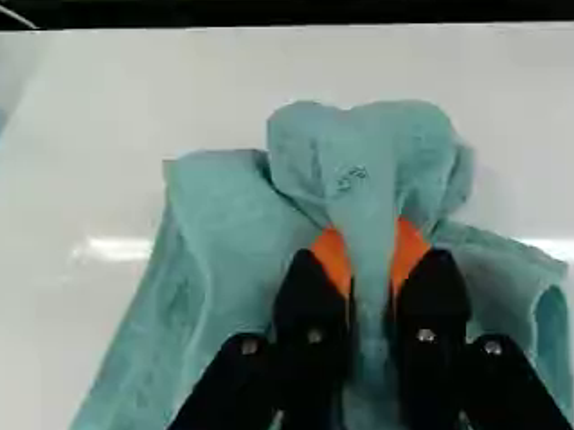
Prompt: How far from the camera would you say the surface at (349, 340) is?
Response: Approx. 12.7 cm.

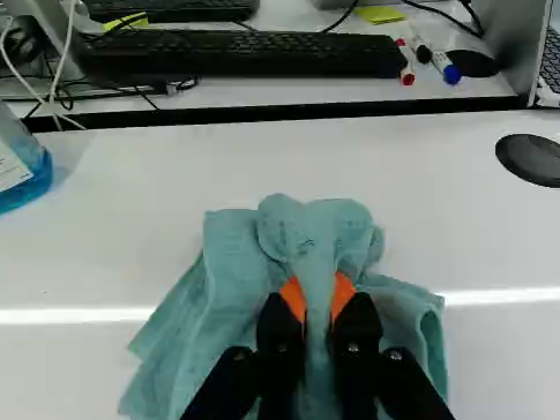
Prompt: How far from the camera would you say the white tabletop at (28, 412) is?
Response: Approx. 17.0 cm.

